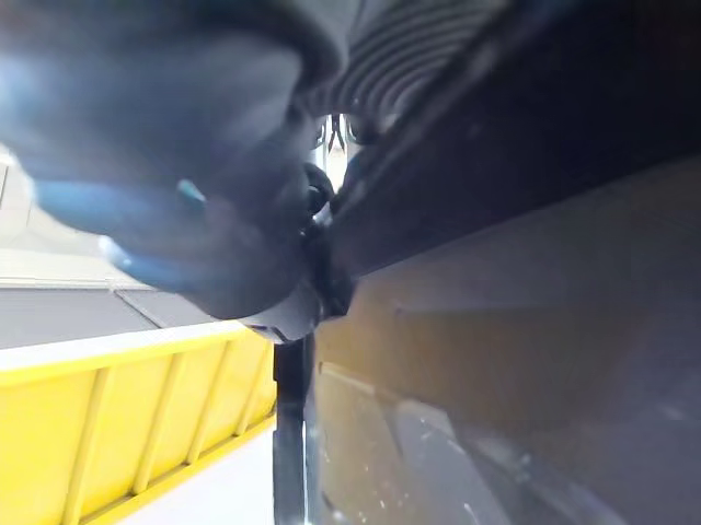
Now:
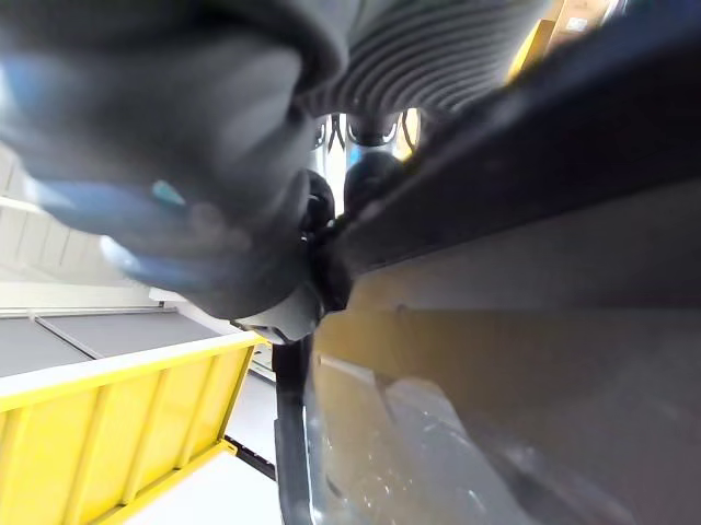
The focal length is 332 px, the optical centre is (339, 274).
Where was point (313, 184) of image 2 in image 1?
on the gripper
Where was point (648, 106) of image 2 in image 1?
on the gripper
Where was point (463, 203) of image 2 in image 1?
on the gripper
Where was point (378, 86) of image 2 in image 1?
on the gripper
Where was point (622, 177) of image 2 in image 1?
on the gripper
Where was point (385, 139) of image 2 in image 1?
hidden
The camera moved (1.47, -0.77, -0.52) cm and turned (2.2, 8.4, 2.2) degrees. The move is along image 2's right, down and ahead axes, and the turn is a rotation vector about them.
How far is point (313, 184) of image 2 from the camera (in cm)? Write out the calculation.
In image 1: it moves with the camera, so can't triangulate
Depth ≈ 11.0 cm
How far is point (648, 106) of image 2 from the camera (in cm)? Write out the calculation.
In image 1: it moves with the camera, so can't triangulate
Depth ≈ 3.8 cm
